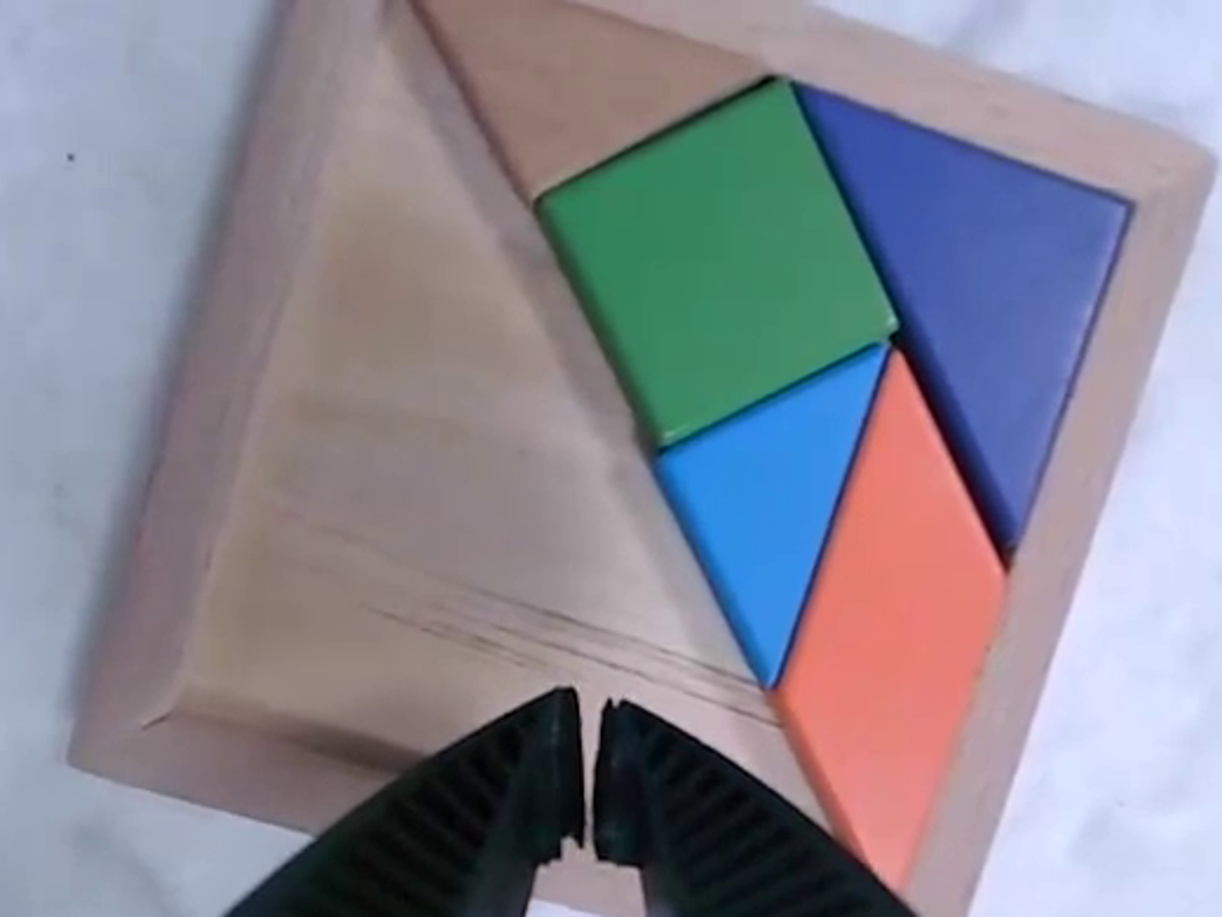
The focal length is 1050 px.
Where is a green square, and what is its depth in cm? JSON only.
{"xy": [714, 261], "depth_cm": 13.3}
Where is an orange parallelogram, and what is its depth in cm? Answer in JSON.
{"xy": [890, 636], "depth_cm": 13.8}
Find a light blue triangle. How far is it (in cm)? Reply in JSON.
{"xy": [772, 493], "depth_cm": 13.5}
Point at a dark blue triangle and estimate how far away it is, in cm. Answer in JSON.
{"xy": [983, 261], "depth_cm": 13.6}
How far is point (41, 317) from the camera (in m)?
0.137
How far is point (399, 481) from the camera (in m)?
0.140
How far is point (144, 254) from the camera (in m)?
0.138
